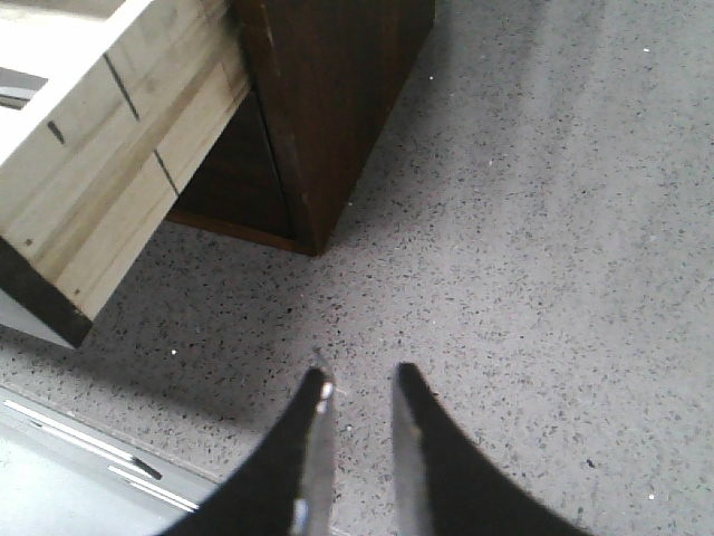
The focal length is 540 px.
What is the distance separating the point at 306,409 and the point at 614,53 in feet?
1.356

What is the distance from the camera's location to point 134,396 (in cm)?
27.7

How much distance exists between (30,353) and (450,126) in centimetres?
28.9

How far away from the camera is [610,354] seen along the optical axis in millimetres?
270

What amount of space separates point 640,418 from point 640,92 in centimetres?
23.9

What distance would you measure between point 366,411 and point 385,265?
0.281ft

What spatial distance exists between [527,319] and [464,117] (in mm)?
162

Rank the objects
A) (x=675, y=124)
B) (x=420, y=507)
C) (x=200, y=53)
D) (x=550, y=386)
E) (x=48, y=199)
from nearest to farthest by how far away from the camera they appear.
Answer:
(x=420, y=507), (x=48, y=199), (x=200, y=53), (x=550, y=386), (x=675, y=124)

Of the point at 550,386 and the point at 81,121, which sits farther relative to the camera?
the point at 550,386

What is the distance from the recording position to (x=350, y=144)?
320 millimetres

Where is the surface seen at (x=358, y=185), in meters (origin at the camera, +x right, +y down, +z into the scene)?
(-0.002, -0.045, 0.349)

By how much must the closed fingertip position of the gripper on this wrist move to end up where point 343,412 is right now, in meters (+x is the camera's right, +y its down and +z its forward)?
(-0.009, 0.043, 0.146)

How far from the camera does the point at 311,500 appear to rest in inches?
2.94

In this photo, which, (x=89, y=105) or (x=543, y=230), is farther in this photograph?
(x=543, y=230)

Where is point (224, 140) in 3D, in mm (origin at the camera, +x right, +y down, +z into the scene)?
(-65, -55, 260)

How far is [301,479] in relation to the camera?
0.074m

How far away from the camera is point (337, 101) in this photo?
0.927 ft

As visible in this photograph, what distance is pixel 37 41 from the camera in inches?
9.64

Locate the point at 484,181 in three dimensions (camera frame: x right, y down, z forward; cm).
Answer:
(7.8, -4.7, 34.4)

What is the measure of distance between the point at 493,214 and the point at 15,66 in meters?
0.252

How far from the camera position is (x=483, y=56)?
1.380 ft

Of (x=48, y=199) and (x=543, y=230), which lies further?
(x=543, y=230)

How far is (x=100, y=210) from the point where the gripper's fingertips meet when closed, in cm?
10.5

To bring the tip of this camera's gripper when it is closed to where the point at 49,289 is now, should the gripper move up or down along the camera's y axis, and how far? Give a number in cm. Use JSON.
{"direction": "up", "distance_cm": 2.2}

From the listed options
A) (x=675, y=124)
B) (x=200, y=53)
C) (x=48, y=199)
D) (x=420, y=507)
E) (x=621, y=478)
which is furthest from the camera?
(x=675, y=124)

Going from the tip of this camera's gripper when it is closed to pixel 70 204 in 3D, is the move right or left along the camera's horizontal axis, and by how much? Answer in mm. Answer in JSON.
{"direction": "left", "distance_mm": 83}

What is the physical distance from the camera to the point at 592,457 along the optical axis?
24.3 centimetres
